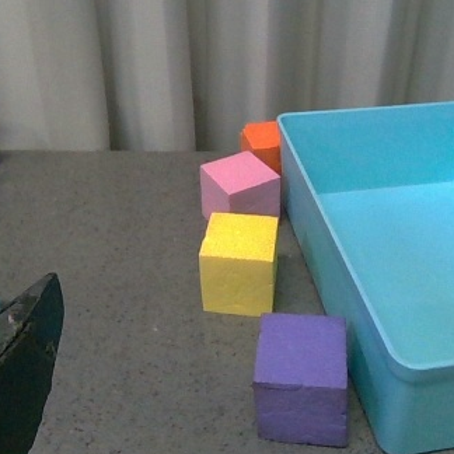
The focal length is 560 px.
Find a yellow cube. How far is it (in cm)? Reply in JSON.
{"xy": [238, 251], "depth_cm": 42.7}
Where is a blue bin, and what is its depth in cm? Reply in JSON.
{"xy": [425, 209], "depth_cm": 58.2}
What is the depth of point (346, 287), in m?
0.375
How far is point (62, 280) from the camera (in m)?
0.496
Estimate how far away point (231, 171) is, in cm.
53.7
